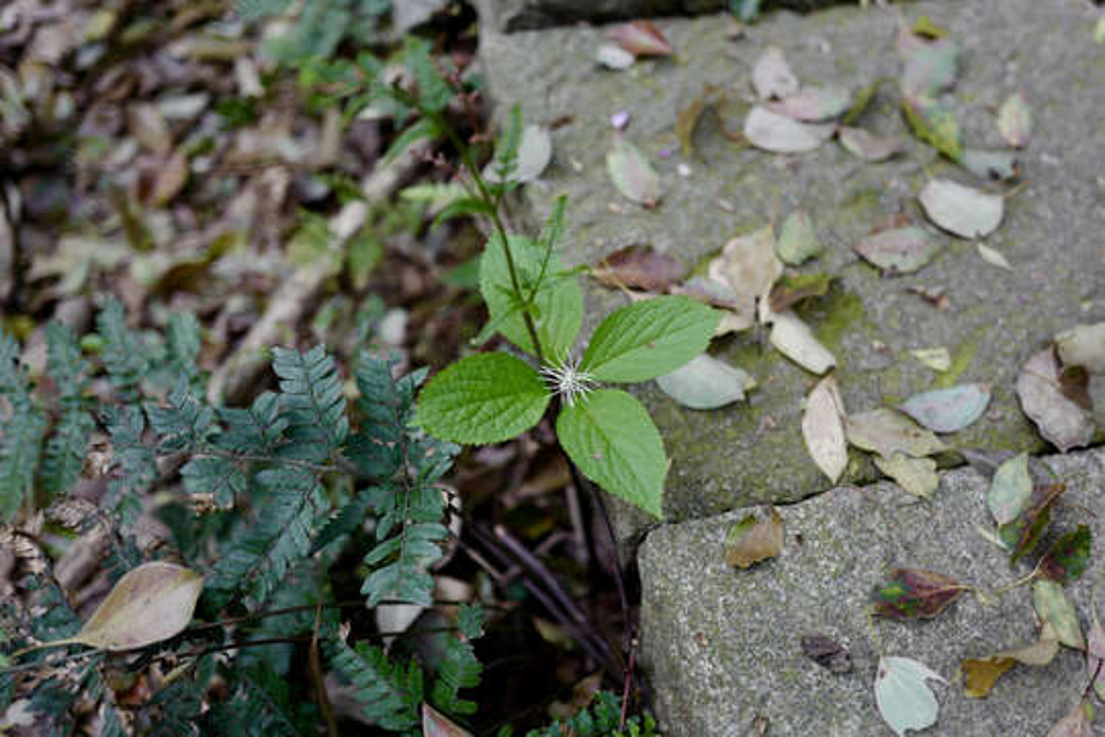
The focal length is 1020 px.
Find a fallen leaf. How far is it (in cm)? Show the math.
Pixel: (142, 609)
Opposite edges: (52, 643), (201, 576)
Span in the image = sqrt((201 - 52)**2 + (643 - 576)**2) = 163 px
Real span ~ 7.8 cm
Distance = focal length * real span / span in the image = 1020 * 7.8 / 163 = 48.8 cm
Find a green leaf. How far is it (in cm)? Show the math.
Pixel: (649, 338)
Opposite edges: (580, 367), (721, 314)
Span in the image = sqrt((721 - 580)**2 + (367 - 314)**2) = 151 px
Real span ~ 7.3 cm
Distance = focal length * real span / span in the image = 1020 * 7.3 / 151 = 49.3 cm
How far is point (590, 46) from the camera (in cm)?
73.5
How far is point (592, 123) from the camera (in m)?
0.691
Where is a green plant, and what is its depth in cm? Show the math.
Pixel: (537, 314)
Opposite edges: (369, 56), (659, 514)
Span in the image = sqrt((659 - 369)**2 + (514 - 56)**2) = 542 px
Real span ~ 26.2 cm
Distance = focal length * real span / span in the image = 1020 * 26.2 / 542 = 49.3 cm
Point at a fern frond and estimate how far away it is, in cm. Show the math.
Pixel: (70, 412)
Opposite edges: (64, 492), (66, 326)
Span in the image = sqrt((66 - 64)**2 + (492 - 326)**2) = 166 px
Real span ~ 9.8 cm
Distance = focal length * real span / span in the image = 1020 * 9.8 / 166 = 60.2 cm
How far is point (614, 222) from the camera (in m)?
0.636
